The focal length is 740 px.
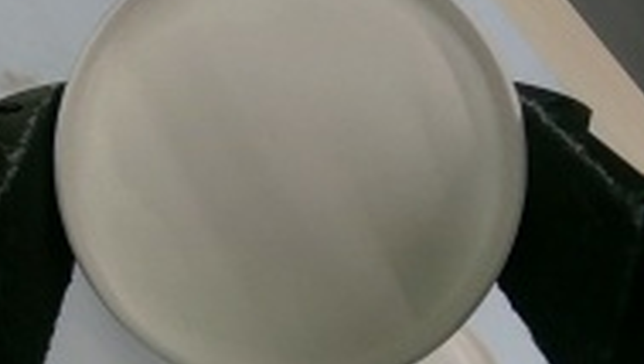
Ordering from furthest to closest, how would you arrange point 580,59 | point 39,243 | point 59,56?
point 580,59, point 59,56, point 39,243

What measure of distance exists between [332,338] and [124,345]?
32.8 cm

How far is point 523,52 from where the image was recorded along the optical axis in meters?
0.547

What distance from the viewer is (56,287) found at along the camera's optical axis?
0.095 metres

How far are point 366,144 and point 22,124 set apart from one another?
0.045 meters

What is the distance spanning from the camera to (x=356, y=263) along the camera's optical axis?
9.7 centimetres

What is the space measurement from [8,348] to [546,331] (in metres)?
0.066

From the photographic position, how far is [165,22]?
96 mm

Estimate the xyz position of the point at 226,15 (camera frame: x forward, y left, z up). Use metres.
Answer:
(0.098, 0.013, 0.022)

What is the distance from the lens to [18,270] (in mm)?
82

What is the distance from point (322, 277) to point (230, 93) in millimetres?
27

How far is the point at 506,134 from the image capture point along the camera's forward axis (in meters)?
0.099

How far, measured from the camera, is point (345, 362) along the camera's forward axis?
9.6cm

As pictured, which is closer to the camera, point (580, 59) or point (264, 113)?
point (264, 113)

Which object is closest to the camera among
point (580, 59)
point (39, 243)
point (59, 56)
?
point (39, 243)

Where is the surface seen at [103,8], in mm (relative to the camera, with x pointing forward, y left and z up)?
(465, 141, 113)

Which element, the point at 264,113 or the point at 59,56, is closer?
the point at 264,113

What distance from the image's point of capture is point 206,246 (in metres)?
0.095

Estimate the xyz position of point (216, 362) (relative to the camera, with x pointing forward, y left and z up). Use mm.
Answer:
(94, 14, -23)

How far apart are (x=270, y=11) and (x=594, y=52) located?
53.4 centimetres

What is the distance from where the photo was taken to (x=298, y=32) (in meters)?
0.099

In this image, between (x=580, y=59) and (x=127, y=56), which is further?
(x=580, y=59)
